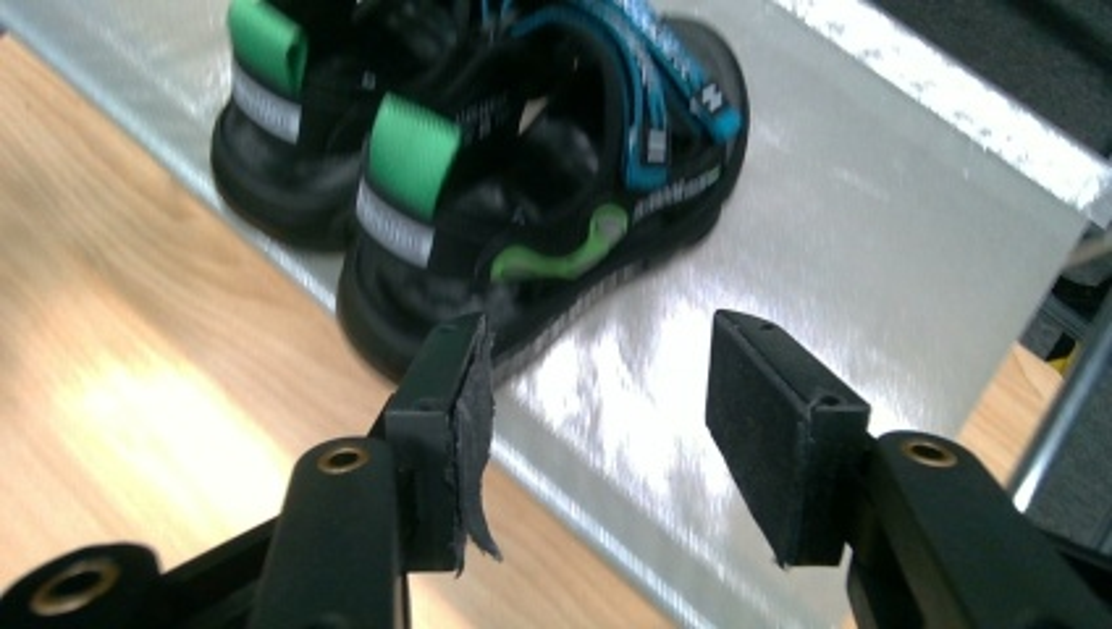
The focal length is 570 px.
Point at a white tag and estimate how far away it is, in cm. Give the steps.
Location: (271, 111)
Opposite edges: (233, 84), (298, 128)
Apparent size = √((298 - 233)² + (128 - 84)²) = 78 px
Actual size ≈ 2.1 cm
Depth = focal length × actual size / apparent size = 570 × 2.1 / 78 = 15.3 cm
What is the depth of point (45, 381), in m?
0.378
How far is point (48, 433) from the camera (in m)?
0.369
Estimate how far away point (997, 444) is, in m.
0.404
